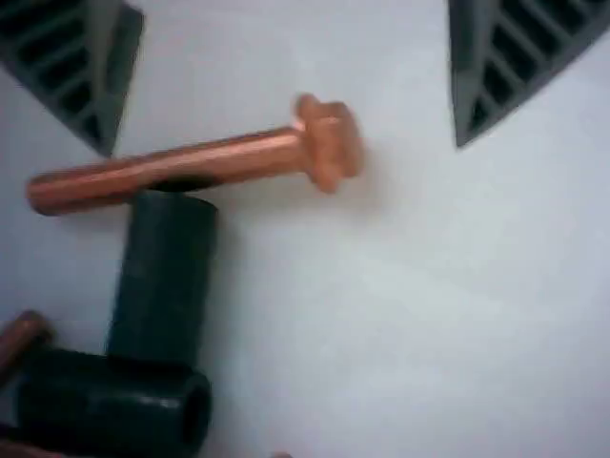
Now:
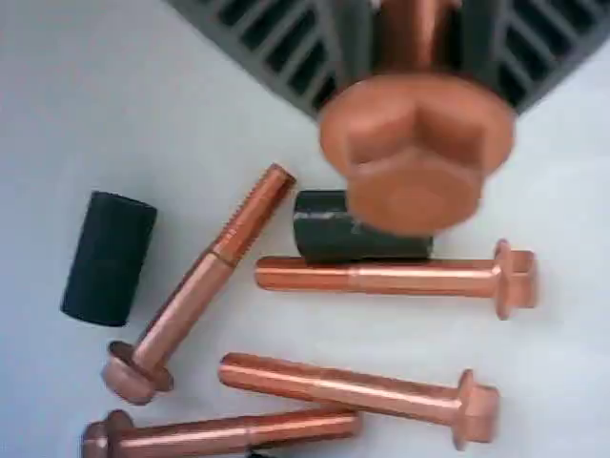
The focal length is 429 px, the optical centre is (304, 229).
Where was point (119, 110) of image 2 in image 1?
out of view
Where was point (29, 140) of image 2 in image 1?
out of view
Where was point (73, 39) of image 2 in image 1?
out of view
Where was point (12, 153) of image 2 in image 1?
out of view
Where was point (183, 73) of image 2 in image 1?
out of view
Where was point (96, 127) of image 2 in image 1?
out of view
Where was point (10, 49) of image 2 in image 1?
out of view
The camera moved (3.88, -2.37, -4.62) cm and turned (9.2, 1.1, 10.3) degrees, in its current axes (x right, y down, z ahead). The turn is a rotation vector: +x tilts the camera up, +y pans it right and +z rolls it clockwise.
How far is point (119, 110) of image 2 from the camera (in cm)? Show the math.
In image 1: out of view, so can't triangulate
Depth by eye ~ 24.9 cm
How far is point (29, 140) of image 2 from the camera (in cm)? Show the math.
In image 1: out of view, so can't triangulate
Depth by eye ~ 24.3 cm
